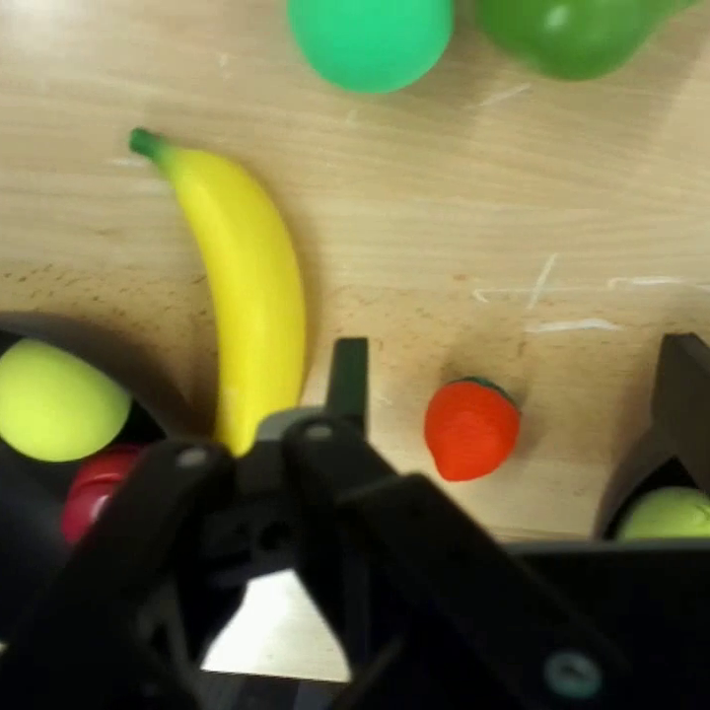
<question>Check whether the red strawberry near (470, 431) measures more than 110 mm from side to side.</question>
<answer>no</answer>
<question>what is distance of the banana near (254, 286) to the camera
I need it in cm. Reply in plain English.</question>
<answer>The banana near (254, 286) sits 30.7 cm from the camera.</answer>
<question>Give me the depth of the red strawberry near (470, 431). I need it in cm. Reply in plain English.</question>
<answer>Measured from the camera, the red strawberry near (470, 431) is 32.2 cm away.</answer>
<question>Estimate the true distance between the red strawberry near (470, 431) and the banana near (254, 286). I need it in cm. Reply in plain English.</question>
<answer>The direct distance between the red strawberry near (470, 431) and the banana near (254, 286) works out to 11.3 cm.</answer>
